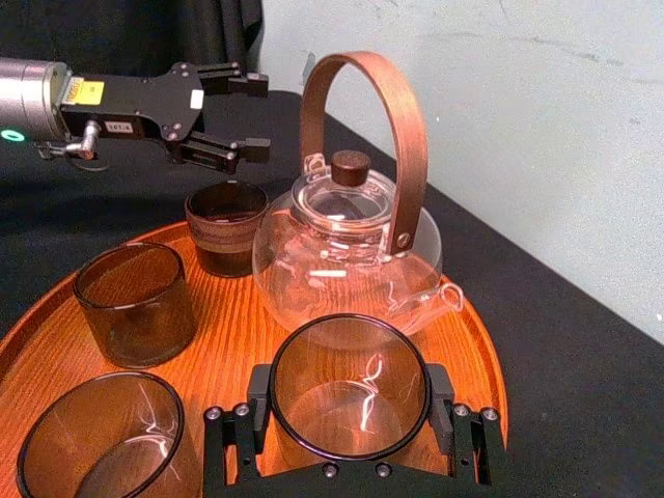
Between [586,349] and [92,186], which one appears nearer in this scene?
[586,349]

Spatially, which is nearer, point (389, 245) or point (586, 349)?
point (389, 245)

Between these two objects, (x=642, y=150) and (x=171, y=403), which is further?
(x=642, y=150)

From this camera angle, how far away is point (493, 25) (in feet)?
1.257

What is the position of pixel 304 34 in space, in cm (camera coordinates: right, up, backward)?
(-5.3, 39.3, -72.3)

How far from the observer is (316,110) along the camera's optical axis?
0.296 meters

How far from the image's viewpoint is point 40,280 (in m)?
0.344

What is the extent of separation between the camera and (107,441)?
0.224 metres

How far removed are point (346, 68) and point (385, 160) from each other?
0.592 ft

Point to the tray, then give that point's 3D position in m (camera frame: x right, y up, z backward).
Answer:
[462, 327], at (0.099, -0.056, -0.316)

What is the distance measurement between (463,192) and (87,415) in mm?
414

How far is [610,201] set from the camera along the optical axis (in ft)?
1.073

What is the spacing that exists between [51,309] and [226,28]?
78.0 cm

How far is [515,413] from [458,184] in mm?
286

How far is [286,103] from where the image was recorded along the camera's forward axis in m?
0.749

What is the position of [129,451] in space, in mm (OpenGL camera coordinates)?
(-116, -111, -228)

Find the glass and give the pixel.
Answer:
(350,403)

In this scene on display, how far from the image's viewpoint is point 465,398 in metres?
0.264

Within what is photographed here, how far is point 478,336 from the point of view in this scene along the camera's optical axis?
0.978 feet
